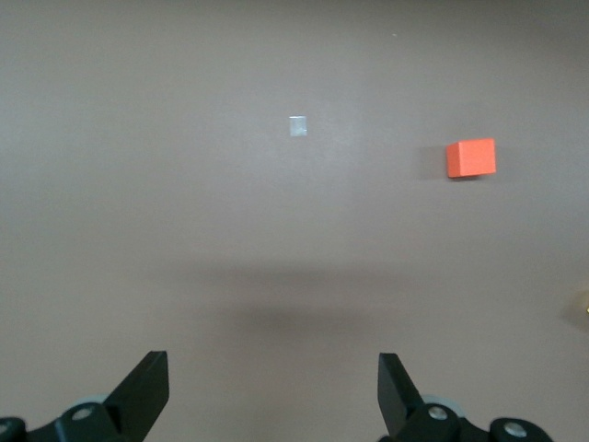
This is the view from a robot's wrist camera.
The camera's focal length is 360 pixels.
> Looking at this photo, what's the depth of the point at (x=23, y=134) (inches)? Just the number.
22.0
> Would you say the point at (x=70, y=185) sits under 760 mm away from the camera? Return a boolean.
true
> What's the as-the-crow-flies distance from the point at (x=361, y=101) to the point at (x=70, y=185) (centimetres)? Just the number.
47.6
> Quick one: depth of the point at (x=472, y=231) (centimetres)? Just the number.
55.3
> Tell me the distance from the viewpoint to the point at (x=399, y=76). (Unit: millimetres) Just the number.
537
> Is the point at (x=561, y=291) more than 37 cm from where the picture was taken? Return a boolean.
true
